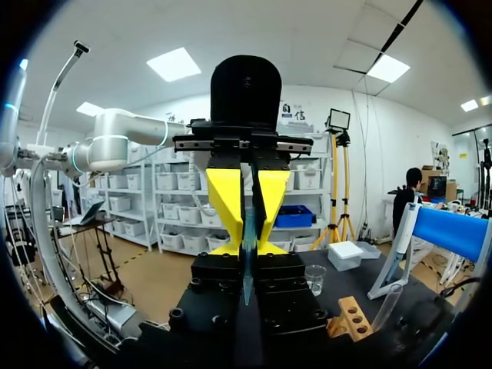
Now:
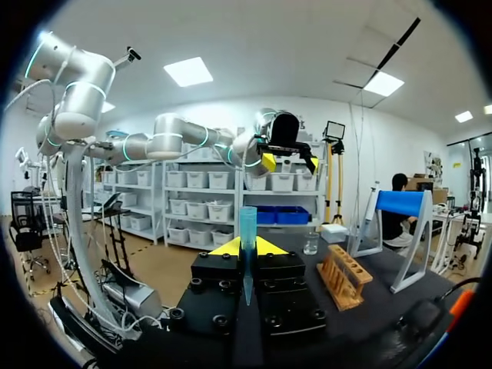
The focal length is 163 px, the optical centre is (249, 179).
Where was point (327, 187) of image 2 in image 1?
[332, 184]
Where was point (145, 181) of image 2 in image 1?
[135, 184]
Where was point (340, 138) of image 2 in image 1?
[345, 128]
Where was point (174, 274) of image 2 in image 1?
[166, 285]
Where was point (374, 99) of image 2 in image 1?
[379, 86]
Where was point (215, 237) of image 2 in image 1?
[210, 243]
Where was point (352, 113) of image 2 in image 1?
[355, 101]
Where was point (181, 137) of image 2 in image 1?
[126, 139]
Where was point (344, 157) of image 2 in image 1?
[350, 150]
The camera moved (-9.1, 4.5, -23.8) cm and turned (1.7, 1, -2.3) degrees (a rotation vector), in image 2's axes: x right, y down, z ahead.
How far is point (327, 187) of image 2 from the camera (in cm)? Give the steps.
In image 1: (332, 184)
Lens distortion: too large to triangulate
Depth ~ 190.8 cm
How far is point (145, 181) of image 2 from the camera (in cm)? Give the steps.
In image 1: (135, 184)
Lens distortion: too large to triangulate
Depth ~ 224.8 cm
